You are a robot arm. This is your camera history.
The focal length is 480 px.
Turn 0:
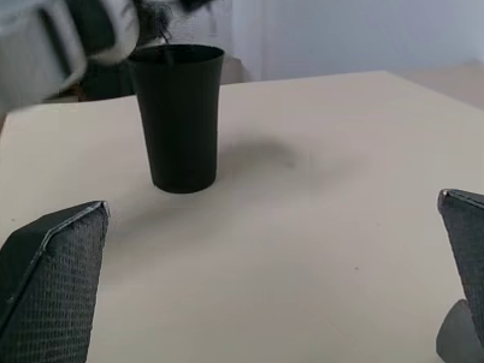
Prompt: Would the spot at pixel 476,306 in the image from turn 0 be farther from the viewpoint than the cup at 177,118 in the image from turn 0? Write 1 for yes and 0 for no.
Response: 0

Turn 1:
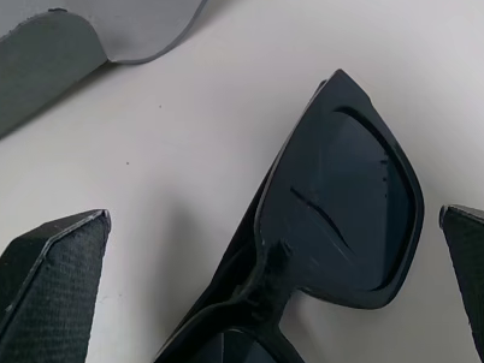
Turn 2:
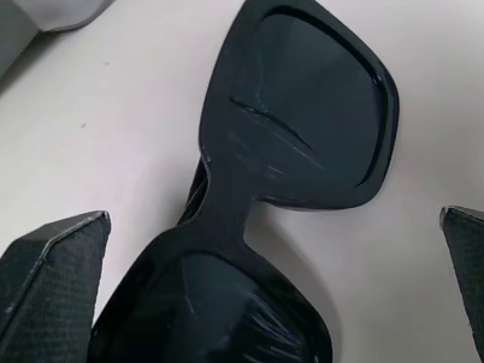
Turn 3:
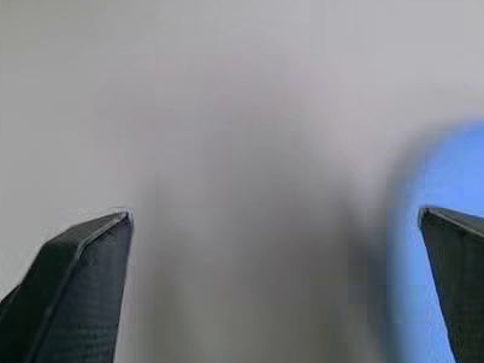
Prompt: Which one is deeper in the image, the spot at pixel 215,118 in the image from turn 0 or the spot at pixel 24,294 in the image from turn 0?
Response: The farther one is the spot at pixel 215,118 in the image from turn 0.

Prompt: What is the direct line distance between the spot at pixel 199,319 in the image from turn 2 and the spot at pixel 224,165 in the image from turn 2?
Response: Straight line: 3.4 cm.

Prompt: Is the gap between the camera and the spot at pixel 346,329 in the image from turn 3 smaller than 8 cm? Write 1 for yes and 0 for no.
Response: 0

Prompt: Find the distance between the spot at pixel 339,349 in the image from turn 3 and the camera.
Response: 16.4 cm from the camera.

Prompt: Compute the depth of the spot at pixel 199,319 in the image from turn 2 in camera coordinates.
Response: 9.5 cm, roughly.

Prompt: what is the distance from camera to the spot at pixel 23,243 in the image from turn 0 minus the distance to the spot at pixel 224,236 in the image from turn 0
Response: About -26.6 cm.

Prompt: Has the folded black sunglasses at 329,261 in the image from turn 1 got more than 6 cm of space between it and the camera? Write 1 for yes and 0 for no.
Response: 1

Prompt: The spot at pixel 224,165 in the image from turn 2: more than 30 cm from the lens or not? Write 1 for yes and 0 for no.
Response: 0

